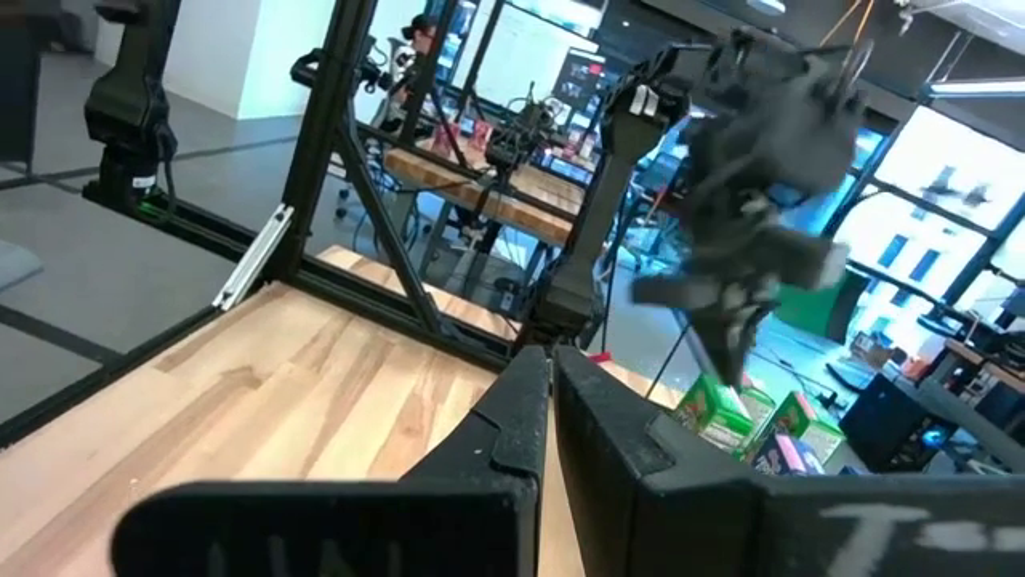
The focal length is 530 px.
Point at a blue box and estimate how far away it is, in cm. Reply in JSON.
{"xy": [785, 457], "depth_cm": 45.8}
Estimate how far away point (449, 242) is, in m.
3.00
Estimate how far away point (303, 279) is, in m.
0.70
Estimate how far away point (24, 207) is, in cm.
200.4
